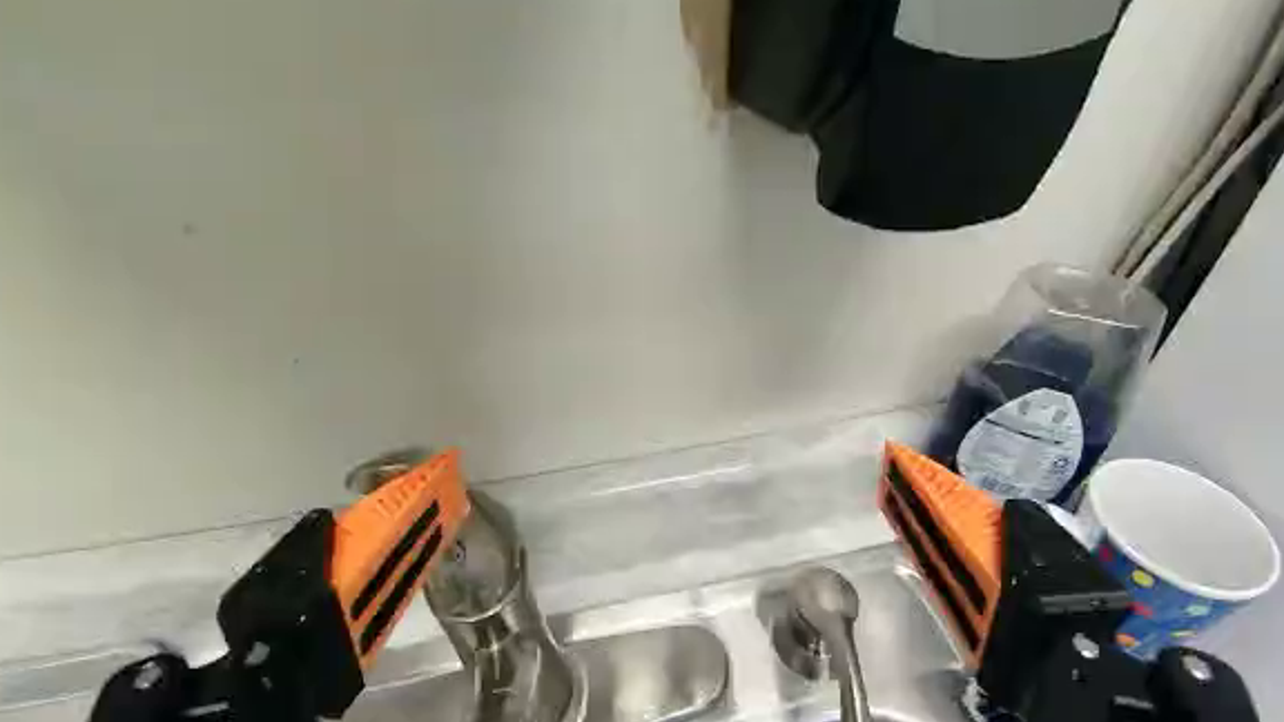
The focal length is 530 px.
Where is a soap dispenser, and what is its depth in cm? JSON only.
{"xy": [1002, 23], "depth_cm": 15.5}
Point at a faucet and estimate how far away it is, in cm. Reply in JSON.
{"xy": [500, 671], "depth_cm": 23.4}
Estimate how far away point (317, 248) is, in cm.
24.8
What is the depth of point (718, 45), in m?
0.232
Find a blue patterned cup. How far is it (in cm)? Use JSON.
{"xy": [1191, 547], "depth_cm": 27.6}
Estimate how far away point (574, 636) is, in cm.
37.3
